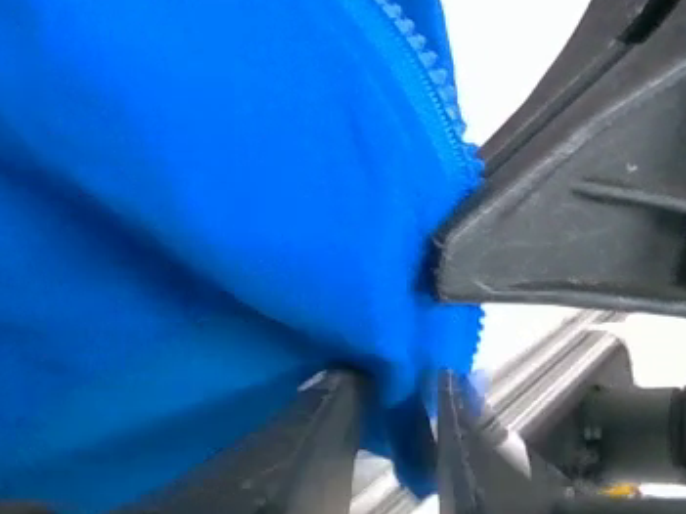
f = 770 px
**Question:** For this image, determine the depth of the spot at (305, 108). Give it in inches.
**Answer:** Roughly 5.5 inches.

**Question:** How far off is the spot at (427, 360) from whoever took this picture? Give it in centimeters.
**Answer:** The depth is 15.1 centimeters.

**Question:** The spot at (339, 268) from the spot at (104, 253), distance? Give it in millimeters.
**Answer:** Best guess: 51 millimeters.

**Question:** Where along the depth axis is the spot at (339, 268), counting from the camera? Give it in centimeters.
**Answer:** 14.0 centimeters or so.

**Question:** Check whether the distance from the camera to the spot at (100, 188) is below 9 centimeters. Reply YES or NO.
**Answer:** NO.

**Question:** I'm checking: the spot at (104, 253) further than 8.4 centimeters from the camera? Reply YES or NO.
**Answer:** YES.

